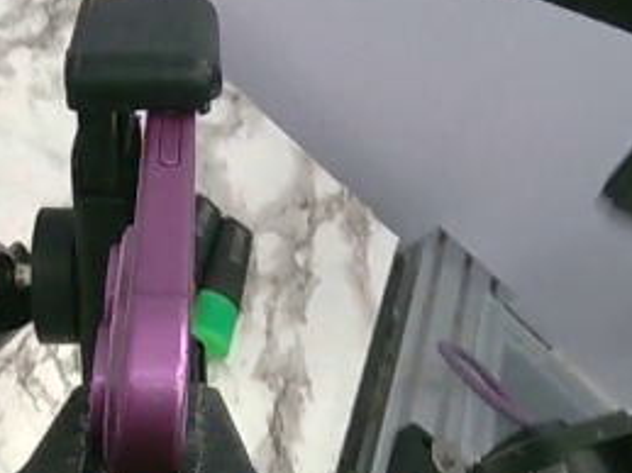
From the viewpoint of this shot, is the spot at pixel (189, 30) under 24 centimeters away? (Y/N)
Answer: Y.
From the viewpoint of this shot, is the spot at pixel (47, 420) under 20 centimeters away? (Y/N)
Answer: N.
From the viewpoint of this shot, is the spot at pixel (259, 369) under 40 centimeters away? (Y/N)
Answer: N.
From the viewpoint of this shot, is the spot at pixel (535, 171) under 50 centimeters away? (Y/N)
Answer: N.
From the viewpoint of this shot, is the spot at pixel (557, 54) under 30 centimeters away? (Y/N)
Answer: N.
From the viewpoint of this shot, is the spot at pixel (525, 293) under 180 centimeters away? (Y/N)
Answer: Y.
